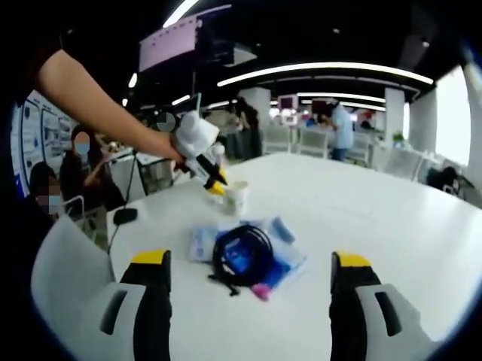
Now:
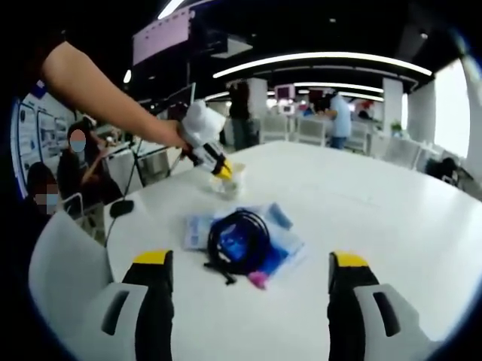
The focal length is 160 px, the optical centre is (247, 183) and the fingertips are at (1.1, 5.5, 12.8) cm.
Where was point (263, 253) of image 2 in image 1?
[266, 266]
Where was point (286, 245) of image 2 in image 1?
[288, 259]
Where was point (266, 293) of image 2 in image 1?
[268, 305]
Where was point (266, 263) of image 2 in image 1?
[269, 276]
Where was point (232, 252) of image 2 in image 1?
[236, 265]
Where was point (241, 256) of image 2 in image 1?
[245, 269]
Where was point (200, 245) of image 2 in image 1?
[205, 257]
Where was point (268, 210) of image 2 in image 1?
[271, 224]
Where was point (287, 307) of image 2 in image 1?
[288, 317]
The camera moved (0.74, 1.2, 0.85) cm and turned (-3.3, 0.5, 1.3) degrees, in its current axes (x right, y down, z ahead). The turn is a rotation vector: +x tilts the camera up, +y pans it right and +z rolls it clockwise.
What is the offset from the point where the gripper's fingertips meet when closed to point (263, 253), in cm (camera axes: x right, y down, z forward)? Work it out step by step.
Match in image 1: (266, 266)
Lens distortion: small
With the camera's turn undone = (266, 266) rotated by (3.3, -0.5, -1.3) degrees = (266, 254)
Disparity in x = 266 − 263 = 3 px, too small to triangulate
Depth by eye ≈ 23.2 cm
Right of the camera ≈ 2.4 cm
Down from the camera ≈ 11.0 cm
From the fingertips = (right, down, depth) − fingertips = (2.4, 11.0, 23.2) − (1.1, 5.5, 12.8) = (1.3, 5.5, 10.4) cm
Would the fingertips close on that exact spot? no
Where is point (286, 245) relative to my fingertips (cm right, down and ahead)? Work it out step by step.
Match in image 1: (288, 259)
Lens distortion: small
With the camera's turn undone = (288, 259) rotated by (3.3, -0.5, -1.3) degrees = (287, 247)
Disparity in y = 247 − 245 = 2 px, too small to triangulate
Depth by eye ≈ 22.6 cm
Right of the camera ≈ 5.9 cm
Down from the camera ≈ 9.5 cm
From the fingertips = (right, down, depth) − fingertips = (5.9, 9.5, 22.6) − (1.1, 5.5, 12.8) = (4.8, 4.0, 9.8) cm
Would the fingertips close on that exact spot? no
